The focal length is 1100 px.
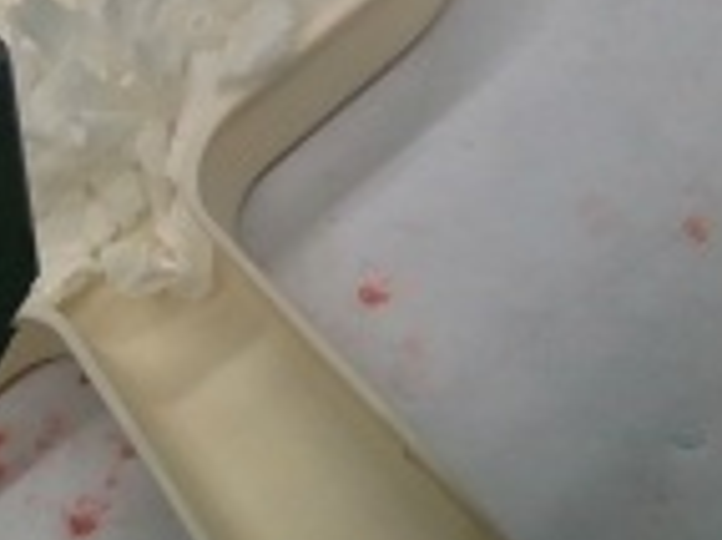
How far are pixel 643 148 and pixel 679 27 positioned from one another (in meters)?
0.023

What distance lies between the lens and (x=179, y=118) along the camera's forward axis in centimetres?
16.1

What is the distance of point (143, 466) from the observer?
0.515ft

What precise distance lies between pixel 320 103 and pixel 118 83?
0.102 ft

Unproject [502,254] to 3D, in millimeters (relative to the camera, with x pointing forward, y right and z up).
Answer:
(156, 20, 2)

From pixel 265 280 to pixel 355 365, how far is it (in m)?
0.017

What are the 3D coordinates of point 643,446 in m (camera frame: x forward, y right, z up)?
(0.137, 0.035, -0.022)

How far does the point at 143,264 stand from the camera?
155mm

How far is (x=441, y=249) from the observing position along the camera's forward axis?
0.522ft

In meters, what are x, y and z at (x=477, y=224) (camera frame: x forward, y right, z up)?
(0.159, 0.017, 0.007)

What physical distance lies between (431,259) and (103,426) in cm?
5.3

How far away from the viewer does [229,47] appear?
158 millimetres

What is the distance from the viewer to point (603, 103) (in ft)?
0.533

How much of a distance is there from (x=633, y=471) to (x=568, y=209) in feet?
0.127

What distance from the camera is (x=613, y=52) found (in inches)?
6.54

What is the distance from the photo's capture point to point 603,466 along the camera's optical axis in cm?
13.8

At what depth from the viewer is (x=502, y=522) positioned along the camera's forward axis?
138mm
